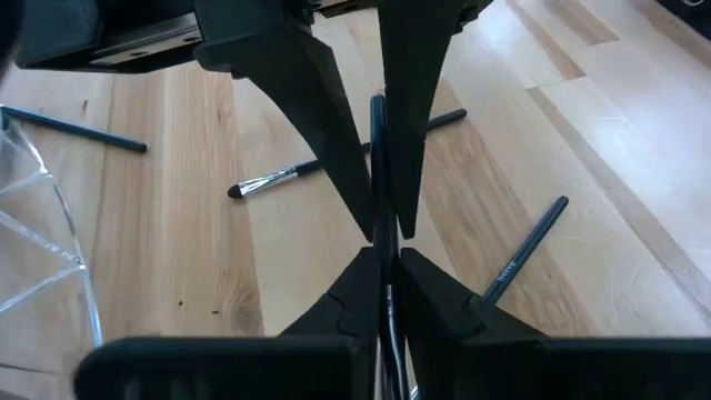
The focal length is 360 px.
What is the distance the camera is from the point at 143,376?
0.119 ft

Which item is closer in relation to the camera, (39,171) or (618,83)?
(39,171)

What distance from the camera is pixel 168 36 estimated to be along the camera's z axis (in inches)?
3.72

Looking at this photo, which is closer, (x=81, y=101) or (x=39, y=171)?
(x=39, y=171)

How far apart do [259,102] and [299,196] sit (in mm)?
76

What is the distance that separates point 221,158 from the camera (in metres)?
0.202

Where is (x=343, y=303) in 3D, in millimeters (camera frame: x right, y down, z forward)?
(-3, 20, 70)

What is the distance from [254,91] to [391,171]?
6.01 inches

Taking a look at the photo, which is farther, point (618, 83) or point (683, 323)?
point (618, 83)

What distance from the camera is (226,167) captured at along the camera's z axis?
0.199m

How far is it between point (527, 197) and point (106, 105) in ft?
0.848

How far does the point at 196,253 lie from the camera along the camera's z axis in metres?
0.171

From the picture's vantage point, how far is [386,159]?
0.380ft

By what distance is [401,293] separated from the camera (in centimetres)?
9.7

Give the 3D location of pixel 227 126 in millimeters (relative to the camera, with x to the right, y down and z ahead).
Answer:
(-78, -46, 215)

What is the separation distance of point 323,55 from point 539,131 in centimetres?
15.2

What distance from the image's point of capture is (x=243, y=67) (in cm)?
9.9

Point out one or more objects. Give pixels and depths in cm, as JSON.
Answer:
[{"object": "thin dark held brush", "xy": [378, 145], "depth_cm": 11.9}]
